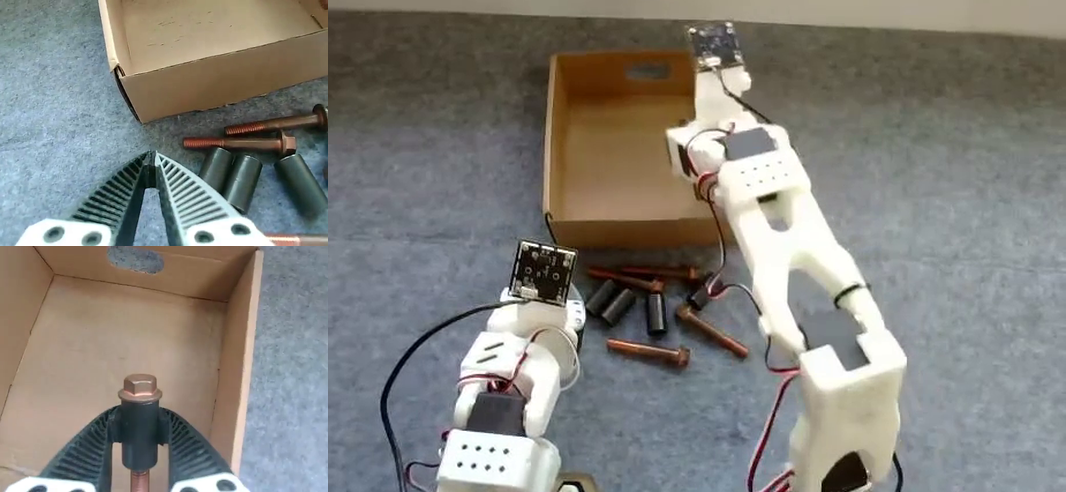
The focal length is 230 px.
<question>Let me know the depth of the cardboard box at (240, 364).
(A) 17.0 in
(B) 29.9 in
(C) 9.7 in
(D) 5.5 in</question>
<answer>(D)</answer>
<question>Depth order question: does the black sleeve at (139, 431) come after the surface at (225, 297) going away from the camera?
(A) Yes
(B) No</question>
<answer>(B)</answer>
<question>Based on this photo, what's the distance between the surface at (225, 297) and the cardboard box at (240, 364)?
(A) 3.8 in
(B) 6.2 in
(C) 10.3 in</question>
<answer>(A)</answer>
